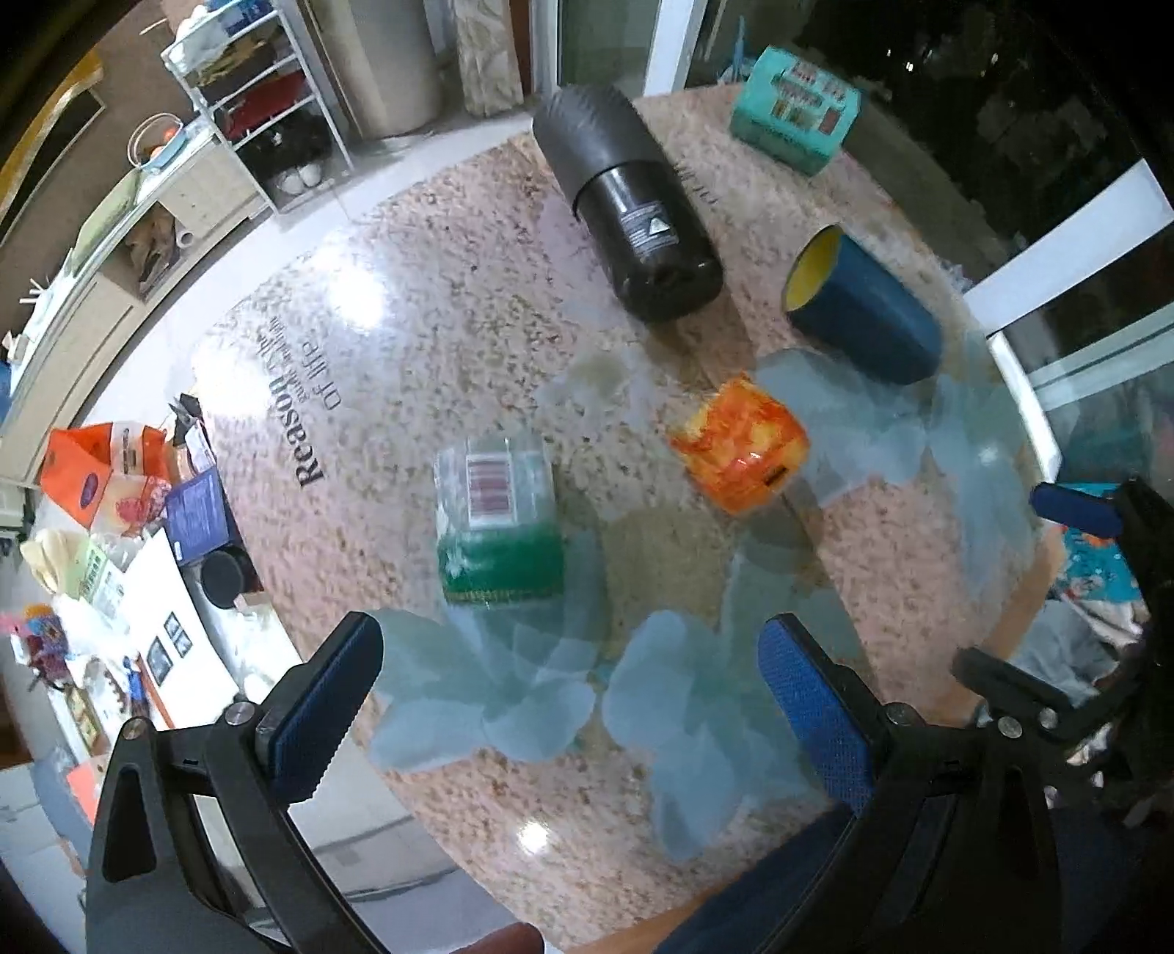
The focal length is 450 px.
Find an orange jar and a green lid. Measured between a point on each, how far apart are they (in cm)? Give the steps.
Orange jar: pixel (740, 445), depth ≈ 20.3 cm
Green lid: pixel (499, 528), depth ≈ 19.4 cm
Gap in the image plane ≈ 11.7 cm
Depth gap = 20.3 - 19.4 = 0.9 cm
Straight-line distance = sqrt(gap in the image plane^2 + depth gap^2) = sqrt(11.7^2 + 0.9^2) = 11.7 cm
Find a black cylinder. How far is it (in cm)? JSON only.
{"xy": [624, 205], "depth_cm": 21.2}
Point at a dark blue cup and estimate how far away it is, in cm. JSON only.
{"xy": [866, 307], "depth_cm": 21.9}
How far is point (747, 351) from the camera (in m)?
0.273
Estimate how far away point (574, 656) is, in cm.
24.6
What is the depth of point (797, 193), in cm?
29.5
